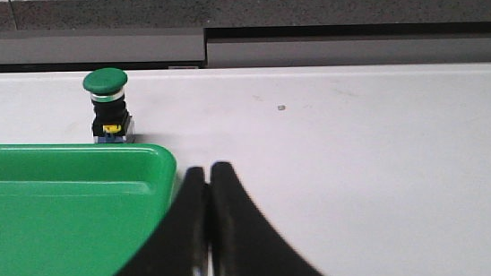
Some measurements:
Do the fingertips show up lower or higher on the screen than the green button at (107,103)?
Lower.
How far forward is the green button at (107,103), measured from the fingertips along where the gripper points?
24.9 cm.
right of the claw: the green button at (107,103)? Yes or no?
No.
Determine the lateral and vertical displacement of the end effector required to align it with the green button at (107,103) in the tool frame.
8.8 cm left and 8.3 cm down.
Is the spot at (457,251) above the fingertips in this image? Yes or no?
No.
